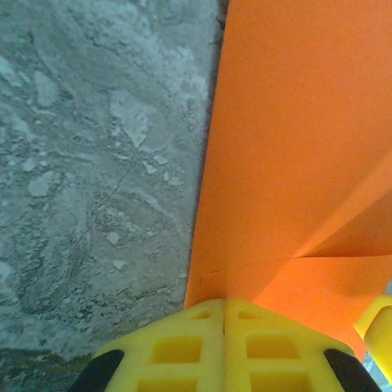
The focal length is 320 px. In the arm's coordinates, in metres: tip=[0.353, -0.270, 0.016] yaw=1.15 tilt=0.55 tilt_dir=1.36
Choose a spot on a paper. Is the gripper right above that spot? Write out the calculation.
Paper: pixel (319, 139)
Going straight down, the gripper lands at: (220, 315)
Offset right in the image ~ 0.032 m
Offset up in the image ~ 0.049 m
Image right, in the arm's axes = (cos(yaw), sin(yaw)) = (cos(1.15), sin(1.15)) = (0.408, 0.913)
Image up, in the arm's axes = (-sin(yaw), cos(yaw)) = (-0.913, 0.408)
Move = offset right * image right + offset up * image up = 0.032 * (0.408, 0.913) + 0.049 * (-0.913, 0.408) = (-0.032, 0.049) m
Goal = tip + move = (0.353, -0.270) + (-0.032, 0.049) = (0.321, -0.221) m
Length of the move = sqrt((-0.032)**2 + 0.049**2) = 0.059 m
Lined up (within 0.02 m)? 0.059 >= 0.02, so no
